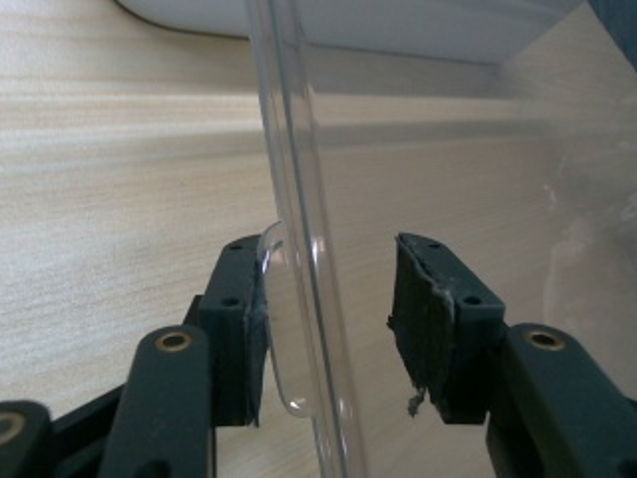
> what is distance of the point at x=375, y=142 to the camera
191 mm.
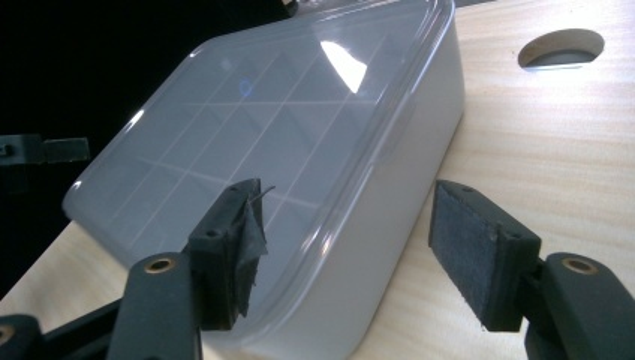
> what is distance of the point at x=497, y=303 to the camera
73 mm.
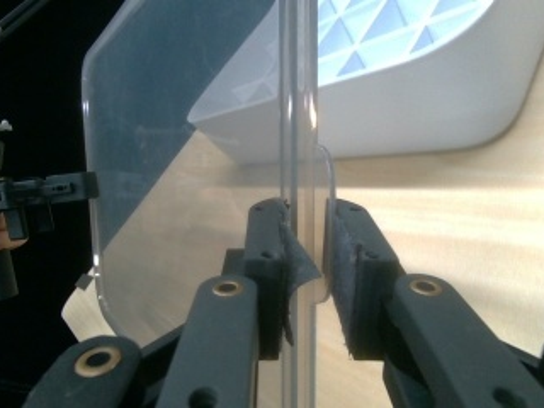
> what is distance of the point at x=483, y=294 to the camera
177 mm.
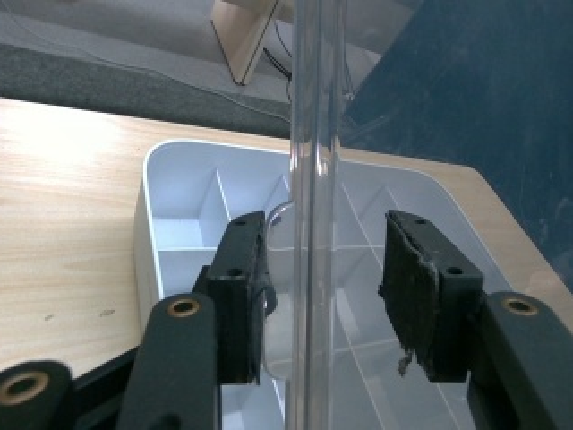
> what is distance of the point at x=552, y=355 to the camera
55 mm.
